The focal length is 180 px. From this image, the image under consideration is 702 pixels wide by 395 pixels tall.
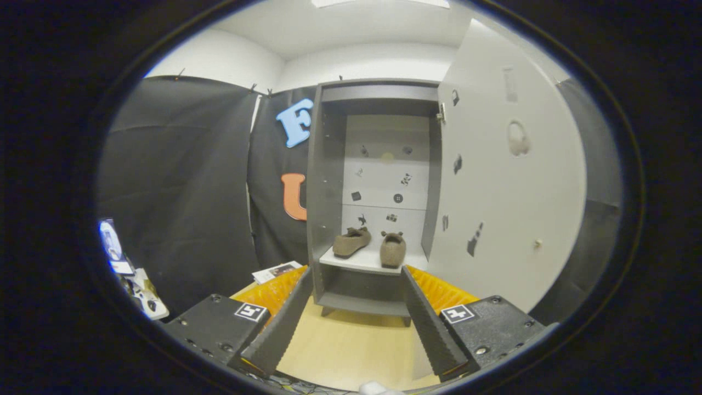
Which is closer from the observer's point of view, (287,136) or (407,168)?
(407,168)

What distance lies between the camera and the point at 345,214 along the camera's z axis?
0.762 metres

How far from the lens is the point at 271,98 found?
3.314 feet

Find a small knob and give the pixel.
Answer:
(538, 243)

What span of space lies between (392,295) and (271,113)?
1.426 meters

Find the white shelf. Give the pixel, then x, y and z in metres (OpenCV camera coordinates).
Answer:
(362, 261), at (0.017, 0.201, 0.523)

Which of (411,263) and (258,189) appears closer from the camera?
(411,263)

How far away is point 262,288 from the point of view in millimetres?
95

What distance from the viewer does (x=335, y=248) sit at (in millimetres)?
535

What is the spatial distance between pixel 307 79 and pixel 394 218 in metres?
1.345

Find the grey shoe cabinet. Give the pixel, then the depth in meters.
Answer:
(324, 181), 0.554 meters

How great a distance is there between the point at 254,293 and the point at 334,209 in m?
0.580

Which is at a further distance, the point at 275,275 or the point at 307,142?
the point at 307,142

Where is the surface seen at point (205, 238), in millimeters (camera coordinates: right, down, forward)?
(-908, 237, 778)

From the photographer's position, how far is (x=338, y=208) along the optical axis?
70.1 centimetres

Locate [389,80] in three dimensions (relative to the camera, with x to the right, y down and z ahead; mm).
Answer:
(90, -394, 375)

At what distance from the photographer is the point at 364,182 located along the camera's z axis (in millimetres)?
730

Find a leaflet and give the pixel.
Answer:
(277, 271)

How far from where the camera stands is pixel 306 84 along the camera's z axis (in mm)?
1041

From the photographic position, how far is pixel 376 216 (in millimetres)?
738

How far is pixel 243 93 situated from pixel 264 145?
53.2cm
